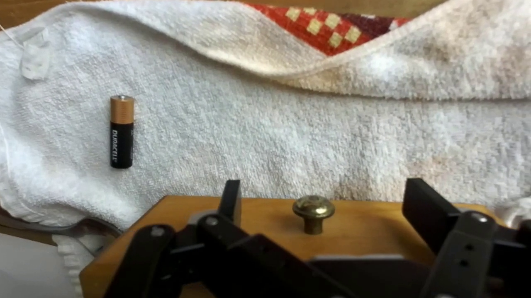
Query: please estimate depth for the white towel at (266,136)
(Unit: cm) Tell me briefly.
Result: The depth of the white towel at (266,136) is 19.0 cm.
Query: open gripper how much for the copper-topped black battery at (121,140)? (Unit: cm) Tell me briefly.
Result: Side to side, the width of the copper-topped black battery at (121,140) is about 1.4 cm.
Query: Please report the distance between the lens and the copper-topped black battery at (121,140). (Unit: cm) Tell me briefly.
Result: The copper-topped black battery at (121,140) lies at roughly 20.0 cm from the camera.
